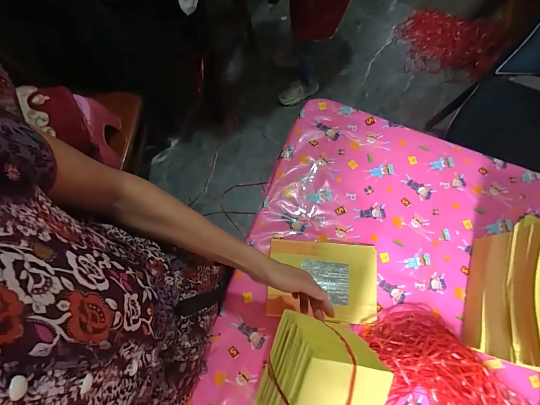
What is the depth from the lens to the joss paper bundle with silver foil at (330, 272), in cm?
62.3
